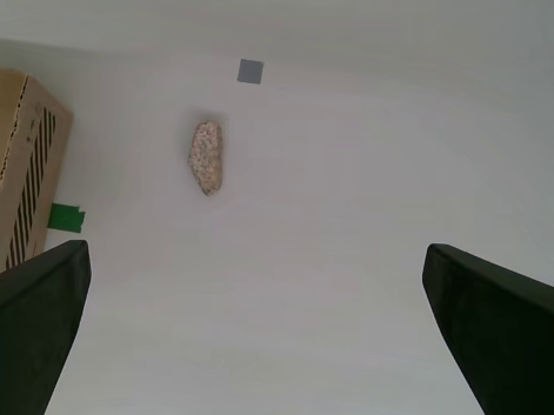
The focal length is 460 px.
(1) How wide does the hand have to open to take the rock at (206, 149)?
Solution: It's about 3.1cm across.
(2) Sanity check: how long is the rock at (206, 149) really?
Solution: Estimated 7.1cm.
